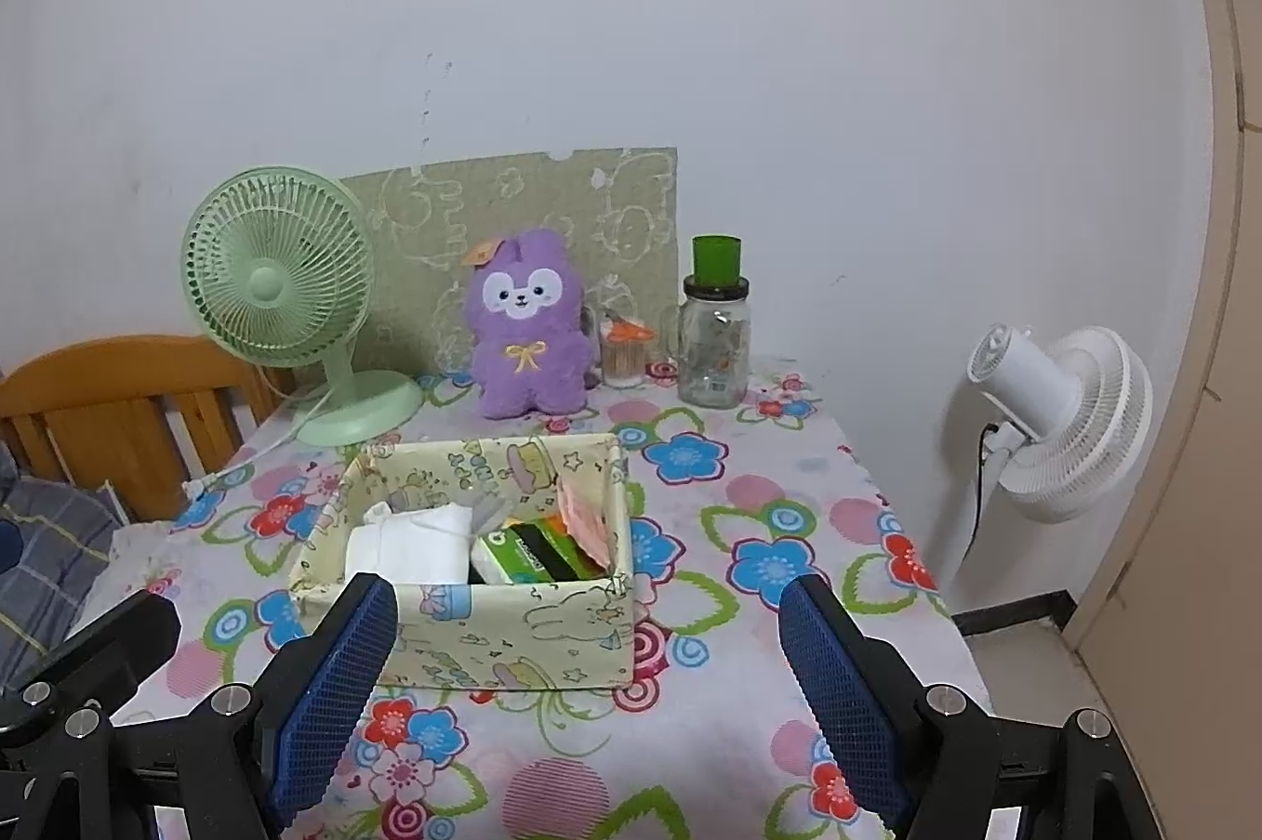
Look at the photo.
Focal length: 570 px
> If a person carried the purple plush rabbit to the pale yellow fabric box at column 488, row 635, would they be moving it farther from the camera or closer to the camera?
closer
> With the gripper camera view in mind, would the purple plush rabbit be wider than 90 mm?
Yes.
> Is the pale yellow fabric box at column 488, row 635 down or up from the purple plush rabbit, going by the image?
down
